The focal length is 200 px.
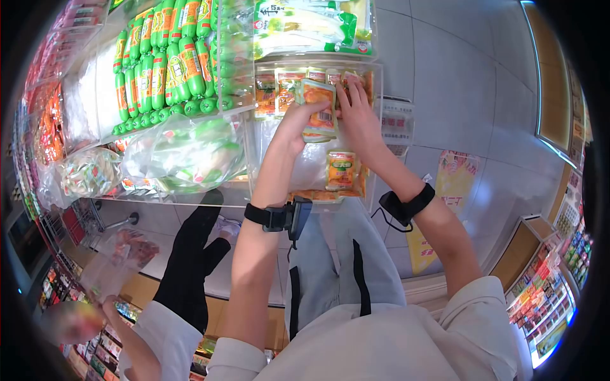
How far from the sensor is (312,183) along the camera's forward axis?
45.7 cm

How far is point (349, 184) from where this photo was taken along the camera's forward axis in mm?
453

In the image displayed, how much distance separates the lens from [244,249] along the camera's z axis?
0.263 metres

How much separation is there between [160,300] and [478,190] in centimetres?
223.8

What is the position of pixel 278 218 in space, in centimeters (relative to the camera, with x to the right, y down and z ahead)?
(-3.1, 3.8, 27.5)

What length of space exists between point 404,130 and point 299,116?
84.1 cm

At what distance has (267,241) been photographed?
26.9 centimetres

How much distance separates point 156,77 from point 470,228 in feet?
7.406

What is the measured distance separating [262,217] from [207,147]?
14.9 centimetres

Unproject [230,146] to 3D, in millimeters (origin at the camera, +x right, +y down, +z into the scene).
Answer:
(-123, -80, 326)

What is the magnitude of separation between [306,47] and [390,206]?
30.7 centimetres

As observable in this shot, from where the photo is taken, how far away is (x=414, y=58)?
780 mm

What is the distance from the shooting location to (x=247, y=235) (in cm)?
26.9

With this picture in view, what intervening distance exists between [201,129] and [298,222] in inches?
8.68

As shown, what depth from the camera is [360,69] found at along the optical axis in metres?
0.331

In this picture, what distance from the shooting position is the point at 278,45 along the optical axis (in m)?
0.256

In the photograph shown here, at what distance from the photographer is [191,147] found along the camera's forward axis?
0.930 ft

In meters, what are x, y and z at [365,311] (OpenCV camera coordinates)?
(0.136, 0.251, 0.337)
